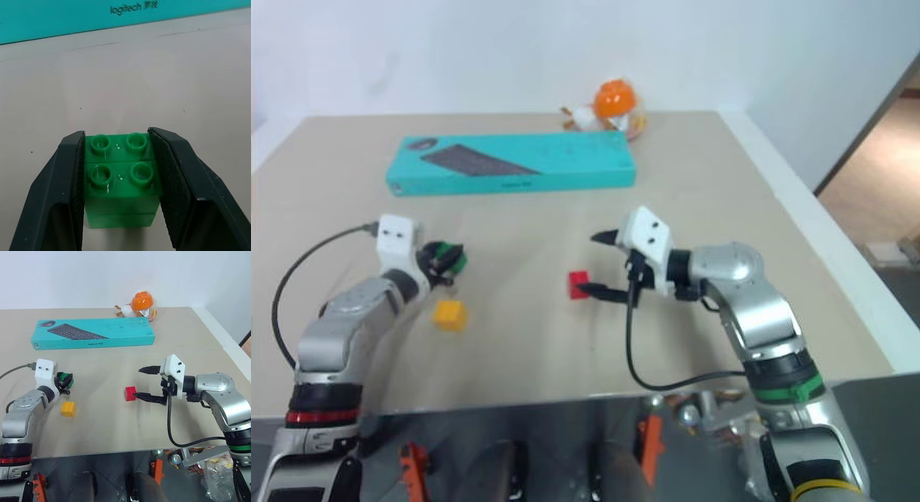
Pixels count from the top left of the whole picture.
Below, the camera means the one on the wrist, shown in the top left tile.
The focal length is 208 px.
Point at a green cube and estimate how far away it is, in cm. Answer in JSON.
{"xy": [122, 180], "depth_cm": 8.3}
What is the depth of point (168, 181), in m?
0.07
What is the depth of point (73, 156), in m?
0.07
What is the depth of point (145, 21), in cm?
25.3
